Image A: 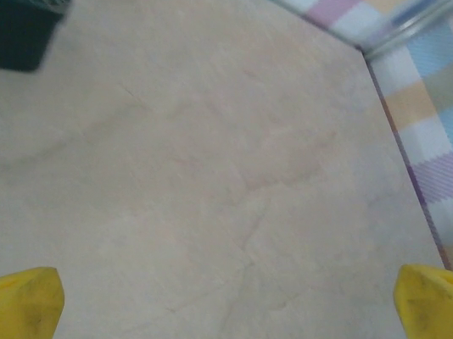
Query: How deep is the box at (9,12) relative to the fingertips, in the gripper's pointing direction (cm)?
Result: About 14.9 cm along the axis.
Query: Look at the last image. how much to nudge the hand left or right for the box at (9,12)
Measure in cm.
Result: I'd say 13.0 cm left.
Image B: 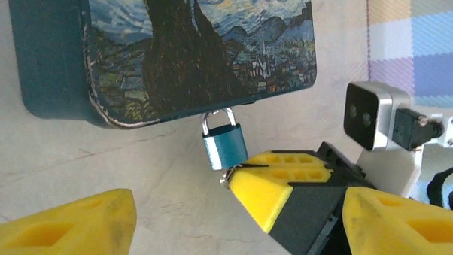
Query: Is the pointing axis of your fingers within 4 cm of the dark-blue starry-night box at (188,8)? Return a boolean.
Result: false
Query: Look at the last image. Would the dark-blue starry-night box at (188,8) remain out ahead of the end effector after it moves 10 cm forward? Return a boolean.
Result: false
